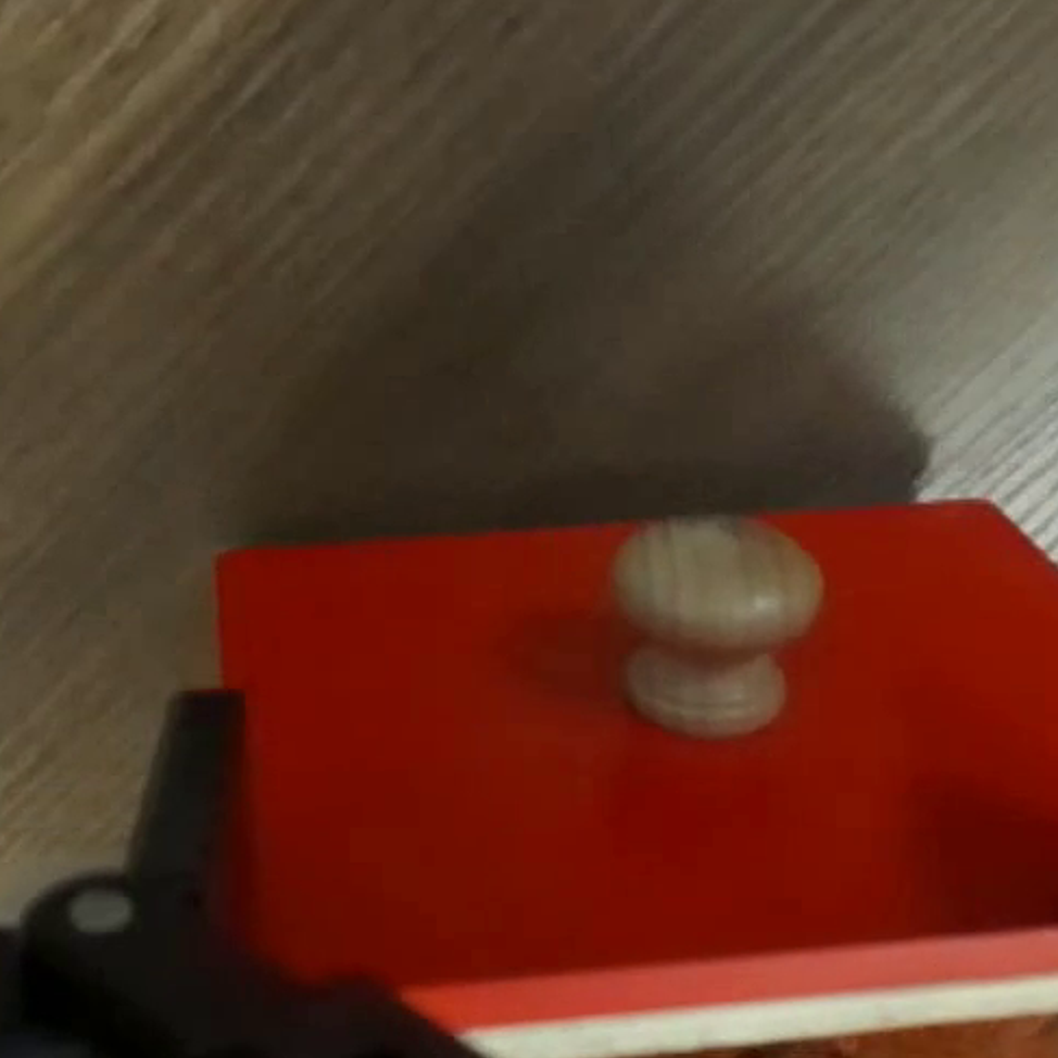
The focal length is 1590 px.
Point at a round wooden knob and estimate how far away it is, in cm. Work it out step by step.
Location: (713, 574)
Endpoints: (718, 518), (718, 737)
Span in pixels = 737 - 518 = 219 px
Actual span ≈ 2.6 cm
Depth = focal length × actual span / span in pixels = 1590 × 2.6 / 219 = 18.9 cm
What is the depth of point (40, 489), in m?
0.225
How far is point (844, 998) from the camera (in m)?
0.152
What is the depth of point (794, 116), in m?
0.210
